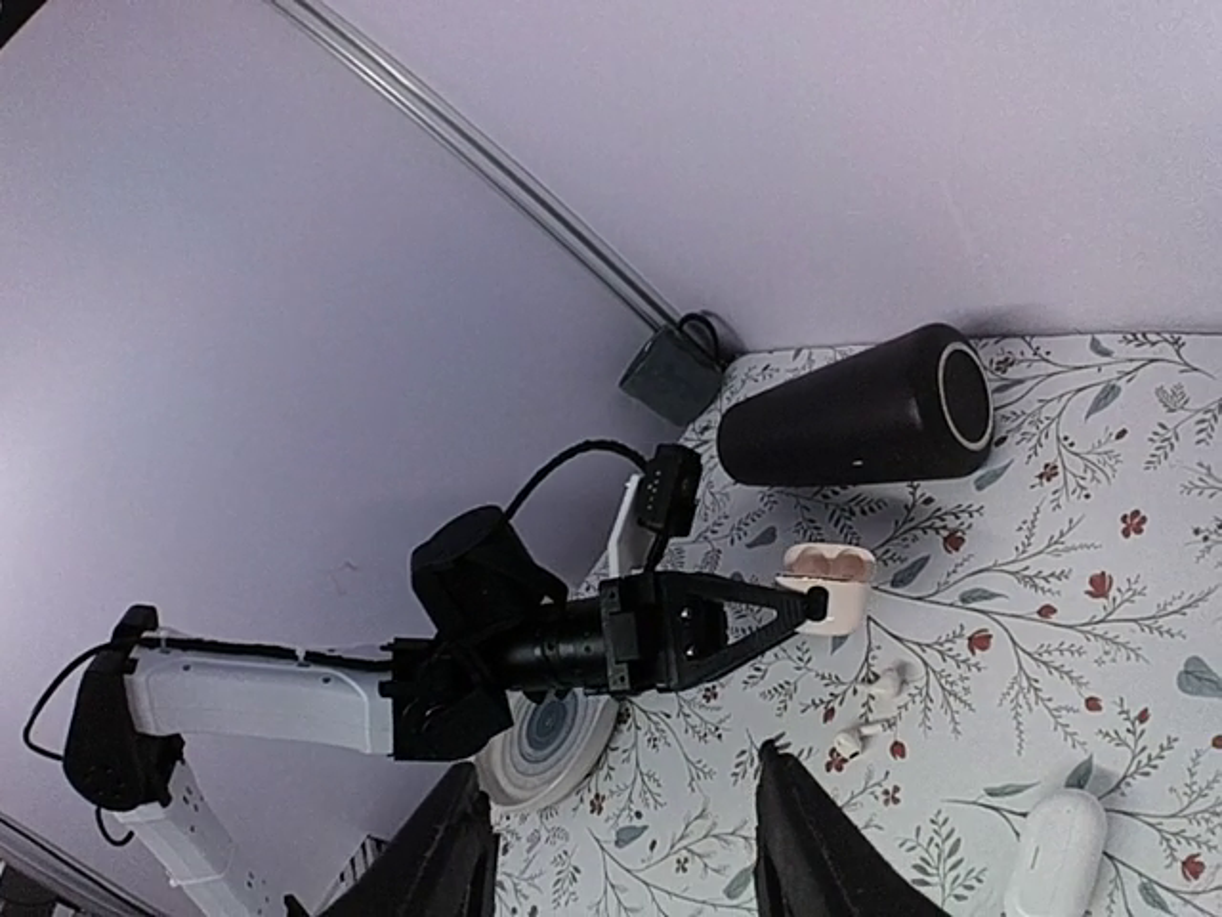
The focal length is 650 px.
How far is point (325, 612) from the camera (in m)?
0.643
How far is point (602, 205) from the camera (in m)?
0.647
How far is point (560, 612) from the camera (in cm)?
38.5
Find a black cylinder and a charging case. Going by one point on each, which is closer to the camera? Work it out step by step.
Black cylinder: at (898, 411), depth ≈ 35.8 cm
Charging case: at (1062, 839), depth ≈ 19.3 cm
Depths: 19.3 < 35.8
Closer: charging case
